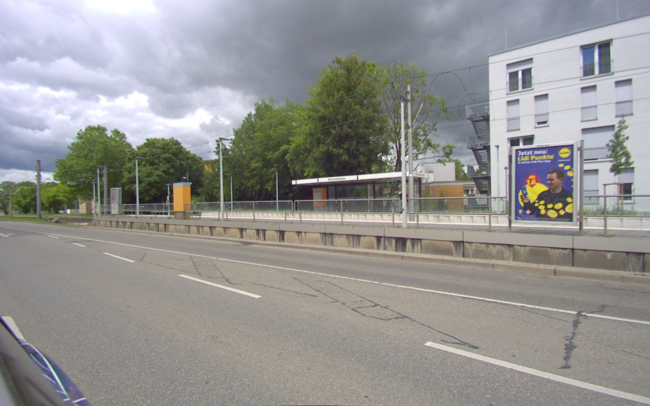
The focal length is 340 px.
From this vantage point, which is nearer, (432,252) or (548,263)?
(548,263)

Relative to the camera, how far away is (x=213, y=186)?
181 ft

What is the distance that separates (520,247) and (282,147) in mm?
33448

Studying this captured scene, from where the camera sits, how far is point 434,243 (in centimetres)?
964

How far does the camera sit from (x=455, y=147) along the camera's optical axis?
4148cm

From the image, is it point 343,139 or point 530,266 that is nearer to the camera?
point 530,266

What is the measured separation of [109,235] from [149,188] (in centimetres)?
4551

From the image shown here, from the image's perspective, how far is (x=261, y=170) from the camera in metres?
44.5

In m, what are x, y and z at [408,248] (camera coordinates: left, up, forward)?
(-2.66, -1.36, 10.13)

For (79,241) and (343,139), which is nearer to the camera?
(79,241)

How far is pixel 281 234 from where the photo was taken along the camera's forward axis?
13639 mm

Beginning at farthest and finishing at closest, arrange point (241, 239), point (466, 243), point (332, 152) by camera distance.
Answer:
point (332, 152) > point (241, 239) > point (466, 243)

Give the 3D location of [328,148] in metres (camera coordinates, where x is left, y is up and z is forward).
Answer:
(-0.67, 4.09, 26.29)

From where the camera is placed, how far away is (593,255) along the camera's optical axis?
7.38 m

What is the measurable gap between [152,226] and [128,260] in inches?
469

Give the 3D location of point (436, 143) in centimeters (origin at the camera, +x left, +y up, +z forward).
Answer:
(-1438, 699, 4159)

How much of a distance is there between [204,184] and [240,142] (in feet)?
47.5

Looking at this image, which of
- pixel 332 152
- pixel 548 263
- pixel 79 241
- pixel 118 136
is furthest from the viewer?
pixel 118 136

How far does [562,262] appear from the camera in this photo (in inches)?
305

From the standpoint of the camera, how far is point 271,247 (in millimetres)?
12700

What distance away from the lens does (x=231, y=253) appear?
36.6 ft

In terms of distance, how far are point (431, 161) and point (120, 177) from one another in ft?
188

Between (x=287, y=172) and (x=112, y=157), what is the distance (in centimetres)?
4221
